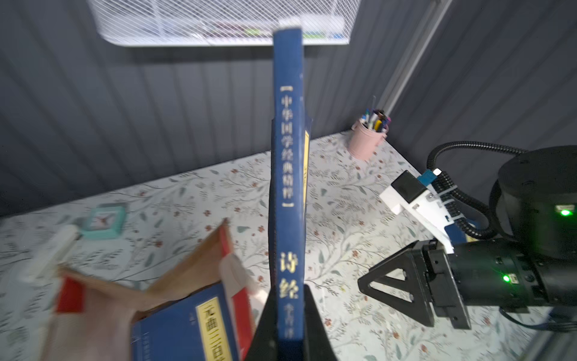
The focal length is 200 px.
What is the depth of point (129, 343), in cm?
26.5
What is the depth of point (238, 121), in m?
0.560
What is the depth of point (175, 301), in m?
0.309
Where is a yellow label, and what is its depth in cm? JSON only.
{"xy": [209, 316], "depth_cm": 29.2}
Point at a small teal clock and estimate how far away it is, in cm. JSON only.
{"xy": [103, 224], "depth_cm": 42.9}
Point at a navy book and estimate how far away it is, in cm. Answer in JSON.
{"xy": [187, 331], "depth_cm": 28.1}
